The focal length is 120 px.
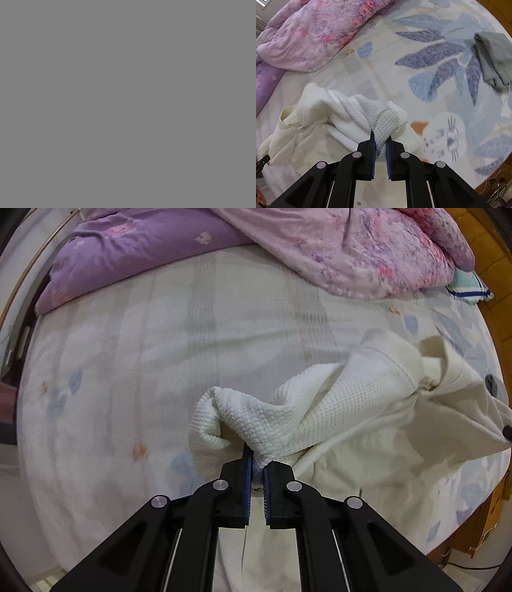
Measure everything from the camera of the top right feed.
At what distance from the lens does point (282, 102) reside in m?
0.41

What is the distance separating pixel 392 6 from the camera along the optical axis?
1.169ft

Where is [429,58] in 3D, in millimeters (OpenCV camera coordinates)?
(139, -138, 307)

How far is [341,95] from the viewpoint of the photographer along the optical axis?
0.509 ft

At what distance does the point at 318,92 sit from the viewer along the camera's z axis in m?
0.15

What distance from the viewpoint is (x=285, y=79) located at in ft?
1.41

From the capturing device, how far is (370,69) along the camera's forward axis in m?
0.34

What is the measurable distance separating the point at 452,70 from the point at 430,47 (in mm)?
102

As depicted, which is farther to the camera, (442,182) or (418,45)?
(418,45)

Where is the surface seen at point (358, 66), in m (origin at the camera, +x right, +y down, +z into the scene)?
(-0.081, -0.122, 0.347)

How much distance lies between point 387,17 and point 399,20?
0.06 m

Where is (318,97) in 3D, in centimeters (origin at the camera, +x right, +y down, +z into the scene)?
(-9.7, -0.9, 14.8)

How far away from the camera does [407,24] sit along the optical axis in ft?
1.12

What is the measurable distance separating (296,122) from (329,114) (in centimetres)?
7.5

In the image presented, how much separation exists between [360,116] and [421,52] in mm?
285

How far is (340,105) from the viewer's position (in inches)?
5.90

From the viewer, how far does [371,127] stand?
0.440 ft

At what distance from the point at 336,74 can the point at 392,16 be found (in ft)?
1.03

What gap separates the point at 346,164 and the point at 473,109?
0.34 m

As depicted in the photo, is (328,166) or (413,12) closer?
(328,166)

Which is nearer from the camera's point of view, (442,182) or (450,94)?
(442,182)
